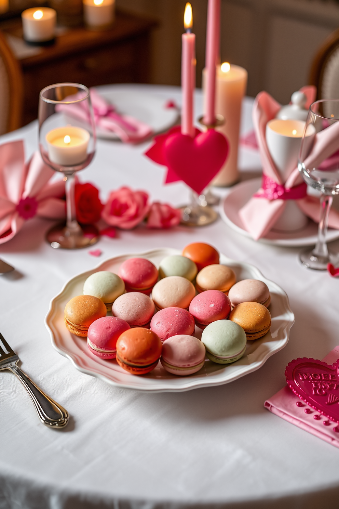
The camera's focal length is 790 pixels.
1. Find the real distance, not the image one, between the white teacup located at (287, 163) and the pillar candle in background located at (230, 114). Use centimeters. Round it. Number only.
15
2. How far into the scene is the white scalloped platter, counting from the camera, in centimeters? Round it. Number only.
80
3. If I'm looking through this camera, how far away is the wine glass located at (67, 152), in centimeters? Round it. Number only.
97
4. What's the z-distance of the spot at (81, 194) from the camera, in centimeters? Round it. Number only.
104
